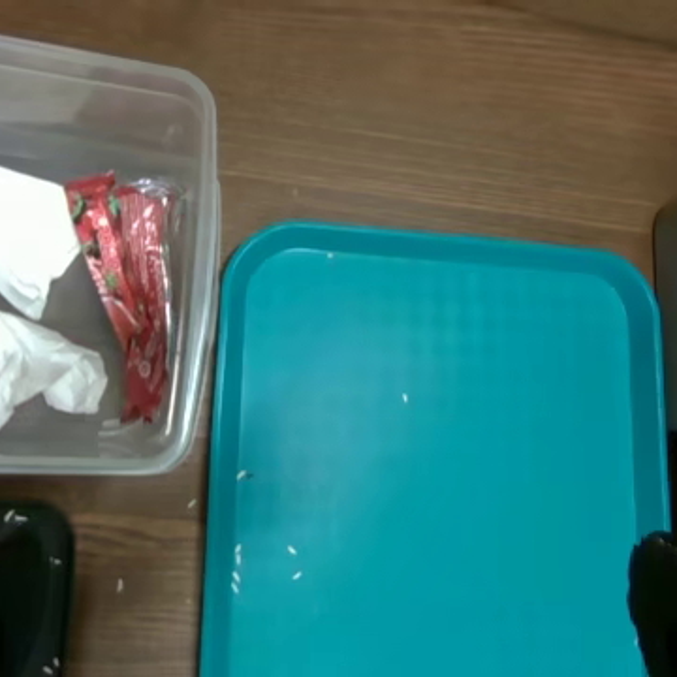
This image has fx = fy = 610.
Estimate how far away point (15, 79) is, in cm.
29.8
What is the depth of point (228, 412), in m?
0.36
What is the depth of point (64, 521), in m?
0.34
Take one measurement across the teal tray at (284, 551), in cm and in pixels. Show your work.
Physical size: about 30.0 cm
Edge pixels: (211, 447), (666, 471)
Size in pixels = sqrt((666 - 211)^2 + (471 - 447)^2) = 456 px
